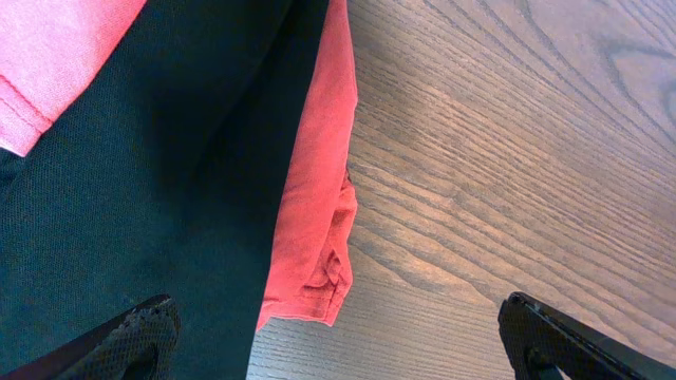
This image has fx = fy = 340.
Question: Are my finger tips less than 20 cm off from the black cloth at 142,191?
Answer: yes

